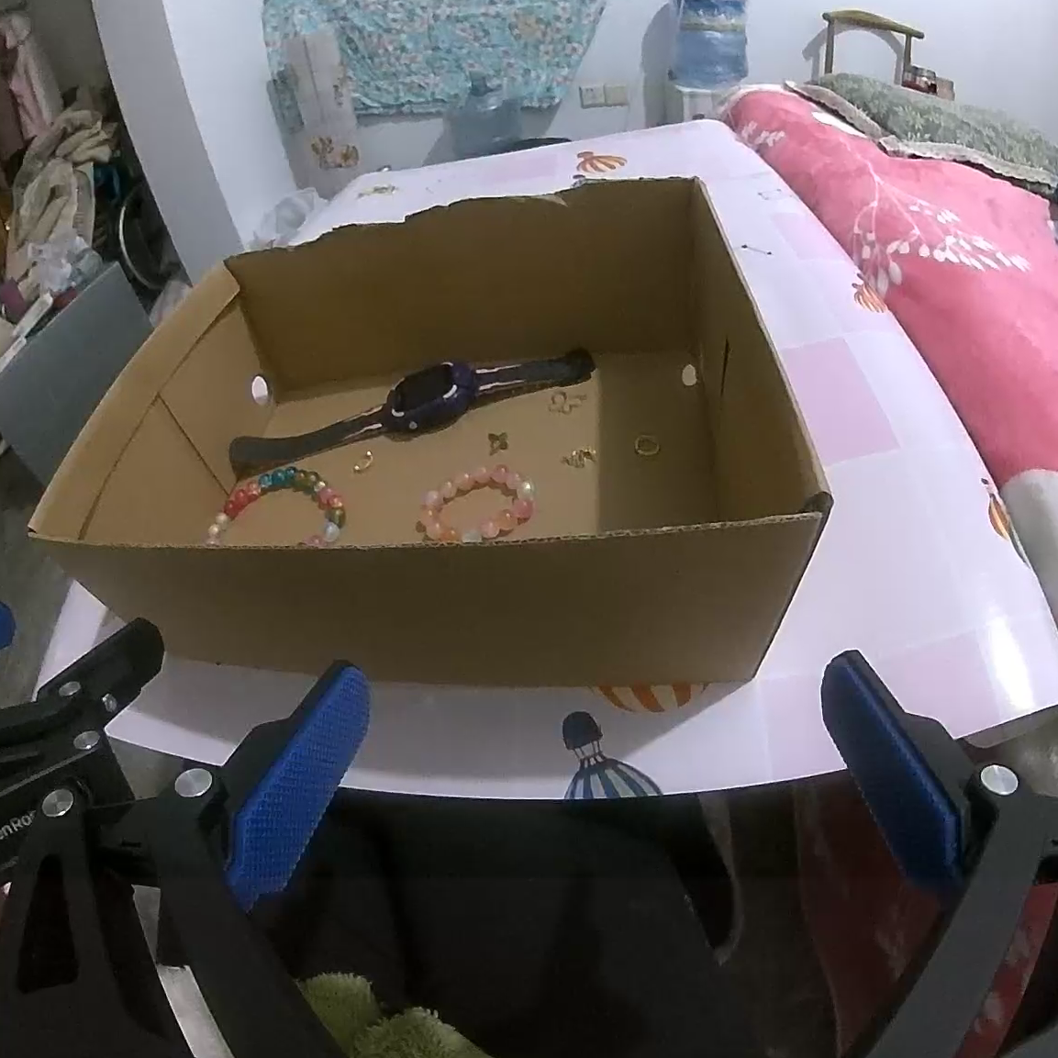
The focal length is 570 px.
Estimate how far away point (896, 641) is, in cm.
20.5
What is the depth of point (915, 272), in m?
0.339
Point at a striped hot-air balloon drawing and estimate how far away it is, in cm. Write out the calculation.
Position in the image: (640, 698)
Opposite edges: (607, 700), (695, 696)
Span in the image = √((695 - 607)² + (700 - 696)²) = 88 px
True span ≈ 3.4 cm
Depth = focal length × true span / span in the image = 570 × 3.4 / 88 = 22.0 cm
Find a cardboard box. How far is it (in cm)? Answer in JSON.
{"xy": [661, 566], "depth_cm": 13.6}
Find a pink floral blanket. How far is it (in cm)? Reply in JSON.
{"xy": [1053, 359], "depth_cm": 26.0}
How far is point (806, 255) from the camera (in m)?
0.387
